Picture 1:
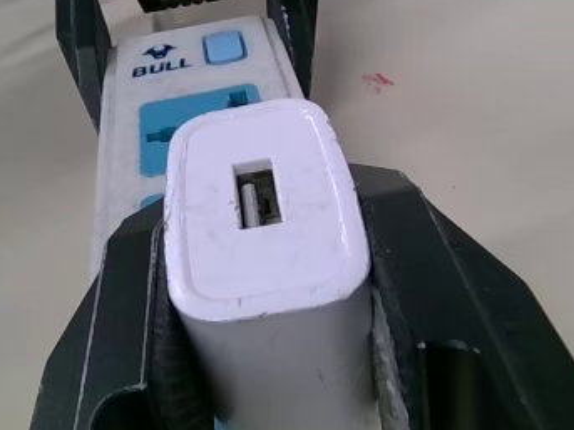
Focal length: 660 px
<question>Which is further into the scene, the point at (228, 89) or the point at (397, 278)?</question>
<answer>The point at (228, 89).</answer>
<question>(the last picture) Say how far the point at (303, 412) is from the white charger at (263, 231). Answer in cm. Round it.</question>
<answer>2 centimetres.</answer>
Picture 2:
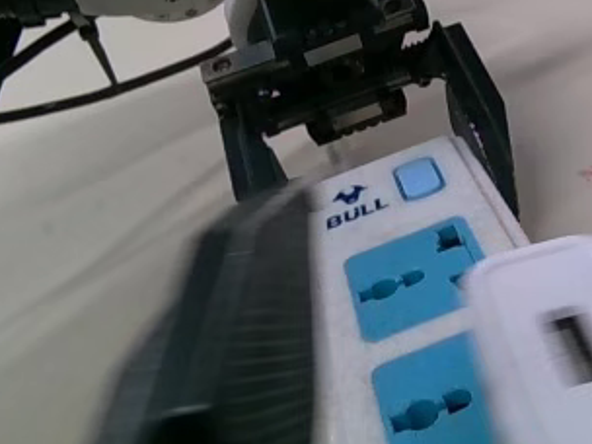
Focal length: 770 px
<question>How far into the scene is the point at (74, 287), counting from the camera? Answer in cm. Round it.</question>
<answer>31 centimetres.</answer>
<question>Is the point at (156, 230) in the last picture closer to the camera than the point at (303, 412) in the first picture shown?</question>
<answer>No.</answer>
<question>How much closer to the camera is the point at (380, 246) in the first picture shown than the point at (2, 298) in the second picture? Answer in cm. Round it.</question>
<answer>25 centimetres.</answer>
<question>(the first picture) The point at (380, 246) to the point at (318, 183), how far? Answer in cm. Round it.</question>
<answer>1 centimetre.</answer>
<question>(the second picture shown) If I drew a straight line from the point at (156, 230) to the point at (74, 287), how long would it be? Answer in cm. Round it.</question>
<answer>4 centimetres.</answer>
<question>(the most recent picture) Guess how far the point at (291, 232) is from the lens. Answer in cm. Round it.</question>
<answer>9 centimetres.</answer>
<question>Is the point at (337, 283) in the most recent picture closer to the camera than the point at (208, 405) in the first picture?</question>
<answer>No.</answer>
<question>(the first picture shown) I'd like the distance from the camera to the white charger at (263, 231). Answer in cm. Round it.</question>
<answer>7 centimetres.</answer>
